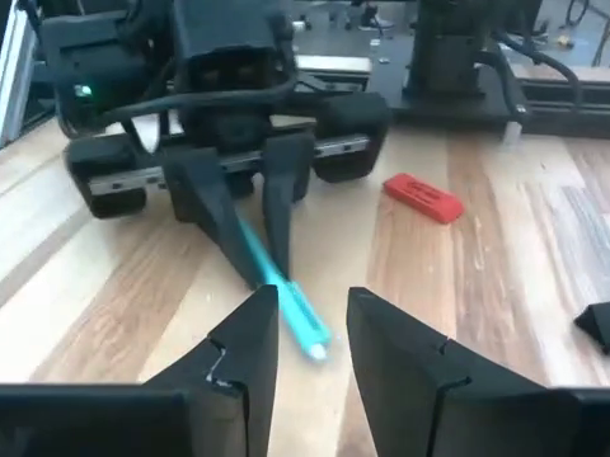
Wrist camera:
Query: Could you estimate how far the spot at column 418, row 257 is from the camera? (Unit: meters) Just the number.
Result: 0.231
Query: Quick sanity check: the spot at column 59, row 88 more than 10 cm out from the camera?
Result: yep
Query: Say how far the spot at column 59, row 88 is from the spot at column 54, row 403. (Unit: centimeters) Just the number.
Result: 23.3
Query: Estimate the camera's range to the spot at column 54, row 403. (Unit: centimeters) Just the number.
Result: 3.4
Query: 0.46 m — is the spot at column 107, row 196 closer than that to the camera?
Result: yep
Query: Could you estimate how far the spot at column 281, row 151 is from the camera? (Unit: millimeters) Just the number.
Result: 235
